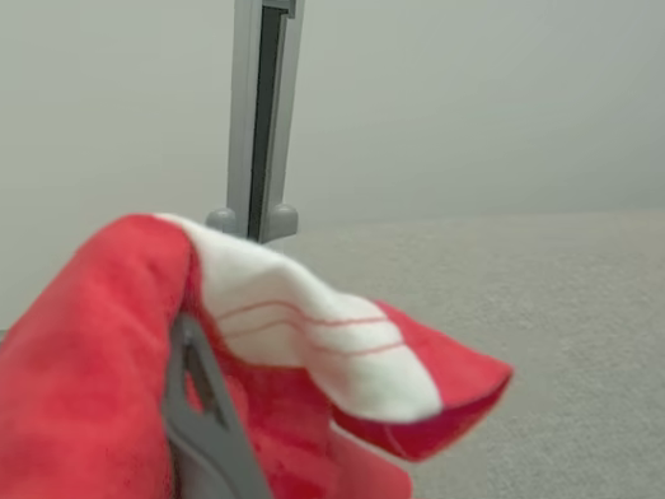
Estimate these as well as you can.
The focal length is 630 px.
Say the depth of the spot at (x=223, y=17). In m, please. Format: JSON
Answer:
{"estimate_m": 0.692}
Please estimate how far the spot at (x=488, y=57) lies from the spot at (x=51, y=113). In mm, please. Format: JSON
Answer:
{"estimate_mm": 519}
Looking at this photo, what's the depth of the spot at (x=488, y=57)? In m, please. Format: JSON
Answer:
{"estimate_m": 0.825}
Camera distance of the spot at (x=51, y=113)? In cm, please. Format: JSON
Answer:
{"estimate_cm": 66.6}
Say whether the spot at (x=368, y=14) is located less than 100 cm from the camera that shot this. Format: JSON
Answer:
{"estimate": true}
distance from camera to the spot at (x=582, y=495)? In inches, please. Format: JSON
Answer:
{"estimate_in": 11.5}
